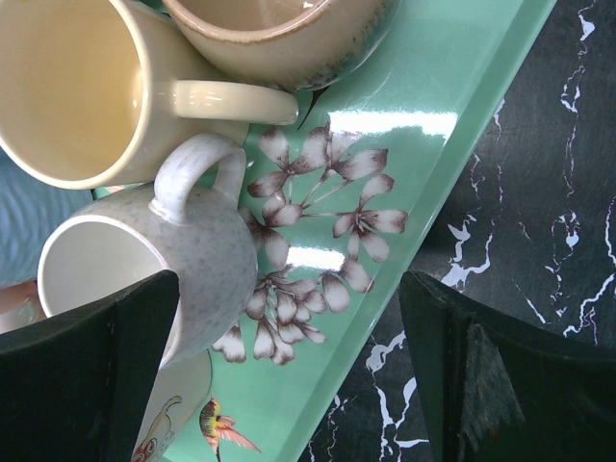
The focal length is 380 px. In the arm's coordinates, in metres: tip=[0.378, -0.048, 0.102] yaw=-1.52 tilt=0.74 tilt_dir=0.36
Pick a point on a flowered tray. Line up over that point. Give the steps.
Flowered tray: pixel (349, 185)
Spot straight below the gripper: (328, 238)
Error right in the picture ≈ 0.012 m
Error up in the picture ≈ 0.032 m
Picture right, in the arm's axes = (cos(yaw), sin(yaw)) = (cos(-1.52), sin(-1.52)) = (0.051, -0.999)
Picture up, in the arm's axes = (-sin(yaw), cos(yaw)) = (0.999, 0.051)
Move = error right * picture right + error up * picture up = 0.012 * (0.051, -0.999) + 0.032 * (0.999, 0.051) = (0.033, -0.010) m
New position = tip + move = (0.378, -0.048) + (0.033, -0.010) = (0.411, -0.058) m
Length of the move = sqrt(0.033^2 + (-0.010)^2) = 0.034 m
Lined up to begin with (within 0.02 m)? 0.034 >= 0.02, so no
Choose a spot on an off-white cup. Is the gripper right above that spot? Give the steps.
Off-white cup: pixel (106, 87)
Spot straight below the gripper: (328, 238)
Error right in the picture ≈ -0.119 m
Error up in the picture ≈ 0.086 m
Picture right, in the arm's axes = (cos(yaw), sin(yaw)) = (cos(-1.52), sin(-1.52)) = (0.051, -0.999)
Picture up, in the arm's axes = (-sin(yaw), cos(yaw)) = (0.999, 0.051)
Move = error right * picture right + error up * picture up = -0.119 * (0.051, -0.999) + 0.086 * (0.999, 0.051) = (0.080, 0.123) m
New position = tip + move = (0.378, -0.048) + (0.080, 0.123) = (0.458, 0.075) m
Length of the move = sqrt(0.080^2 + 0.123^2) = 0.147 m
Lined up (within 0.02 m)? 0.147 >= 0.02, so no
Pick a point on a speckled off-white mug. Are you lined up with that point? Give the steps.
Speckled off-white mug: pixel (180, 226)
Spot straight below the gripper: (328, 238)
Error right in the picture ≈ -0.052 m
Error up in the picture ≈ 0.017 m
Picture right, in the arm's axes = (cos(yaw), sin(yaw)) = (cos(-1.52), sin(-1.52)) = (0.051, -0.999)
Picture up, in the arm's axes = (-sin(yaw), cos(yaw)) = (0.999, 0.051)
Move = error right * picture right + error up * picture up = -0.052 * (0.051, -0.999) + 0.017 * (0.999, 0.051) = (0.014, 0.053) m
New position = tip + move = (0.378, -0.048) + (0.014, 0.053) = (0.392, 0.005) m
Length of the move = sqrt(0.014^2 + 0.053^2) = 0.055 m
Lined up (within 0.02 m)? 0.055 >= 0.02, so no
